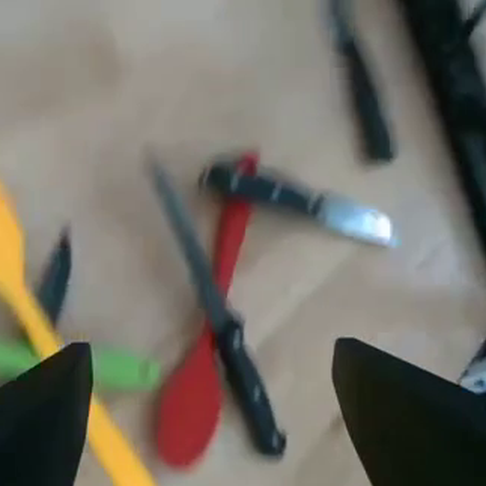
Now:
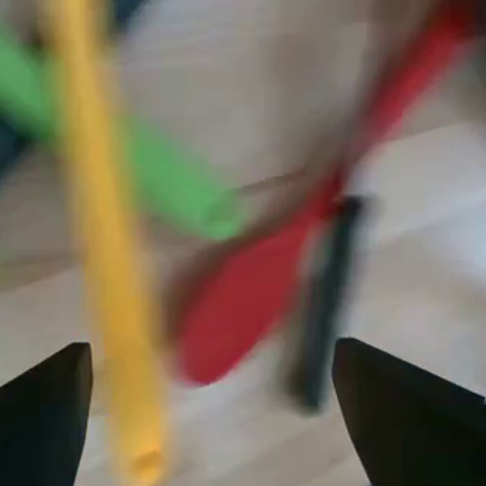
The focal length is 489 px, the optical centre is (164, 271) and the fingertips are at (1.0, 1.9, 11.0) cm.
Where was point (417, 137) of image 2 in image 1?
[259, 263]
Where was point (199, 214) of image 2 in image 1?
[137, 377]
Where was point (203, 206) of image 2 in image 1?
[137, 372]
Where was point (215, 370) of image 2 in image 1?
[194, 452]
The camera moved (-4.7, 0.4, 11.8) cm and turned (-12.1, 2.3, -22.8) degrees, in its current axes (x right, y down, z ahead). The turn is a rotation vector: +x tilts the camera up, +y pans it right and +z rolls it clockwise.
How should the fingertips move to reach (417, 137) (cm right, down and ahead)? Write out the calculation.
Same point in image 1: (259, 263)
Lens distortion: small
Corrected for the turn = (259, 263) rotated by (12.1, -2.3, 22.8) degrees = (257, 196)
Disparity in x = 257 - 417 = -160 px
Pixels from centre = 257 - 164 = 93 px
Depth = (focal length * move right - pixels from centre * move ahead) / disparity = (489 * (-4.7) - 93 * 11.8) / (-160) = (-2298.3 - 1097.4) / (-160) = -3395.7 / (-160) = 21.2 cm
Right of the camera: about 11.1 cm
Down from the camera: about -5.9 cm
From the fingertips = (right, down, depth) - fingertips = (11.1, -5.9, 21.2) - (1.0, 1.9, 11.0) = (10.1, -7.8, 10.2) cm
Is that point where the fingertips would close? no
